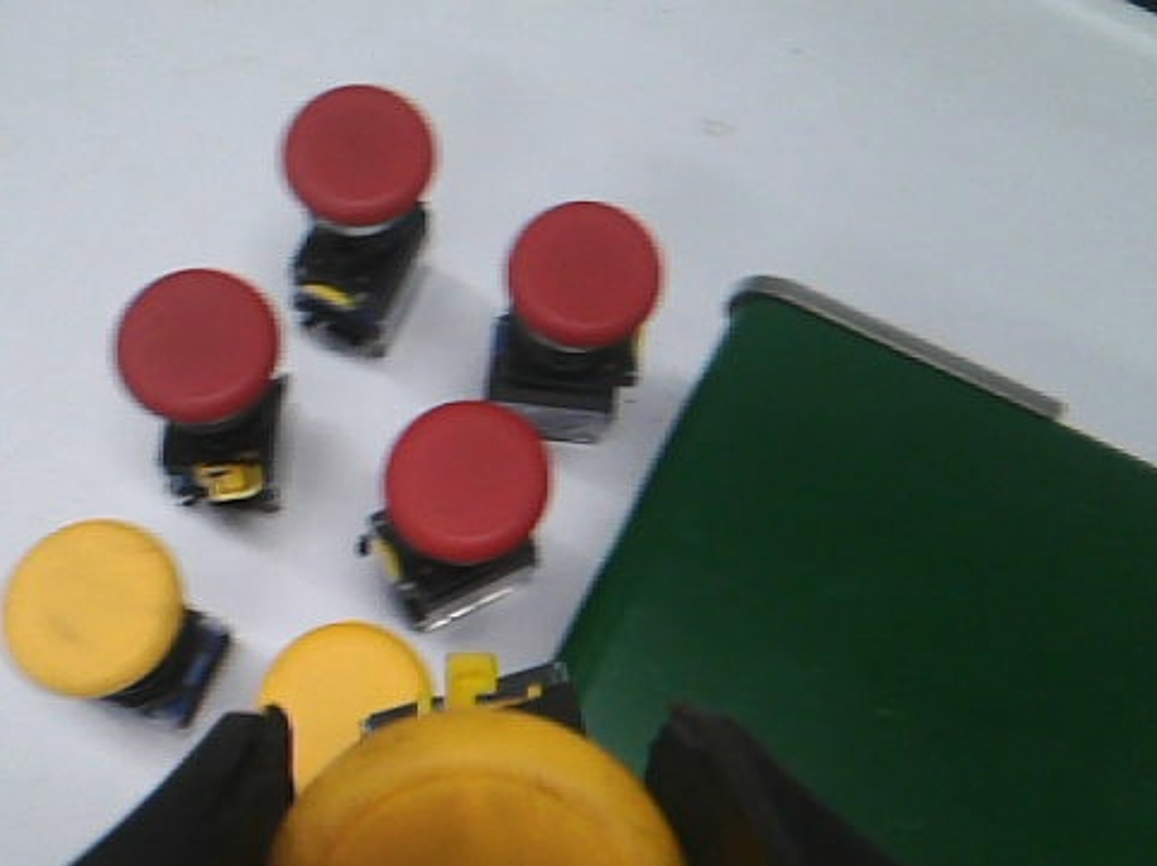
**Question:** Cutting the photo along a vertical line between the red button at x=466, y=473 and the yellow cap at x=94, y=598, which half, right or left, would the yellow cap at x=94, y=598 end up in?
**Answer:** Left.

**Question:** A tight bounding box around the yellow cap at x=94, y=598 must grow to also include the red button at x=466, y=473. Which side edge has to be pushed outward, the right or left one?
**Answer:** Right.

